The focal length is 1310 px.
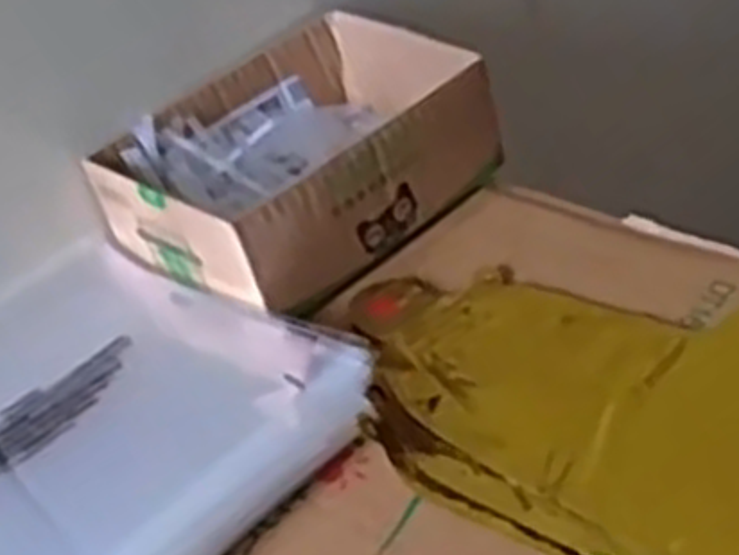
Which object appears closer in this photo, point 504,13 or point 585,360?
point 585,360

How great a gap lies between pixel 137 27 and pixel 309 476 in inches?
13.39

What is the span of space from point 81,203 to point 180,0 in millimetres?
145

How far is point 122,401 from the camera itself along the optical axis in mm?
650

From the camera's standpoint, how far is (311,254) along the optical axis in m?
0.687

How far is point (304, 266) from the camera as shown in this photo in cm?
68.4

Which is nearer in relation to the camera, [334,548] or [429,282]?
[334,548]

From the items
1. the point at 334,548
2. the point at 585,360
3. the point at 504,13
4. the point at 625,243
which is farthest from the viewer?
the point at 504,13

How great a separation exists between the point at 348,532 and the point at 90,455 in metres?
0.130

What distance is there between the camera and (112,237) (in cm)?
75.7

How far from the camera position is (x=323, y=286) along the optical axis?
0.694 meters

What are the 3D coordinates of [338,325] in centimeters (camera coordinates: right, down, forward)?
(-1.5, 2.5, 68.1)

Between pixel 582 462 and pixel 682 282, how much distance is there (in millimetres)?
138

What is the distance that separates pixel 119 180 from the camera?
0.711 meters

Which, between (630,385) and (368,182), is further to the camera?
(368,182)

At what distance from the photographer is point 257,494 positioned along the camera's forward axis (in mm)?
592

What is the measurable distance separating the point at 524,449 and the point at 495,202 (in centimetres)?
19.2

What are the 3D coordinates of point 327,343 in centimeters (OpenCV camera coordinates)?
(-1.9, 3.2, 64.7)

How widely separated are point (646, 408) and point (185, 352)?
0.752 ft

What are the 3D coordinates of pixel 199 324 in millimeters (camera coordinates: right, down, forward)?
(-84, 25, 689)

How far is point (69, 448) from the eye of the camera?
633 millimetres

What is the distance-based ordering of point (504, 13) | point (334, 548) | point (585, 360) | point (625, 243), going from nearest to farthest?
1. point (334, 548)
2. point (585, 360)
3. point (625, 243)
4. point (504, 13)

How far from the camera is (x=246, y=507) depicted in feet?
1.933
